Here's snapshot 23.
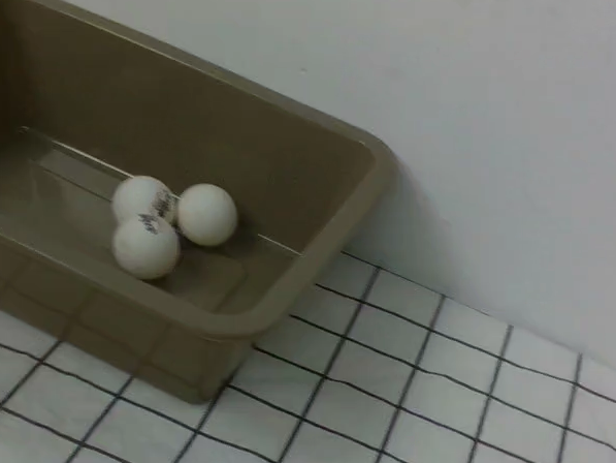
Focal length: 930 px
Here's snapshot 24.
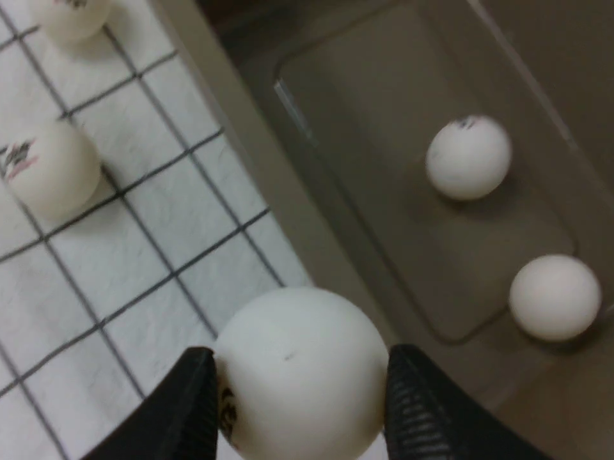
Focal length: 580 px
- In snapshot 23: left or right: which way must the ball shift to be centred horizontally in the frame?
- Right.
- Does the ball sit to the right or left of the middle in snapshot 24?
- Right.
